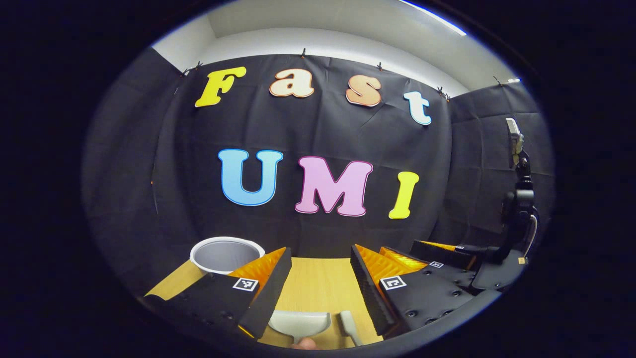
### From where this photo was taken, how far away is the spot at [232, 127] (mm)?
419 millimeters

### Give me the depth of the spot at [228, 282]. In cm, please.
6.3 centimeters

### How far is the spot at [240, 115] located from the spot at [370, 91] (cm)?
44.0 centimeters

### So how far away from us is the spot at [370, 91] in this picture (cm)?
43.8 centimeters

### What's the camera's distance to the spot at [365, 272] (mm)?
86 millimeters

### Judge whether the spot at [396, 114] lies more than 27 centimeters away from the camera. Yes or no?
yes

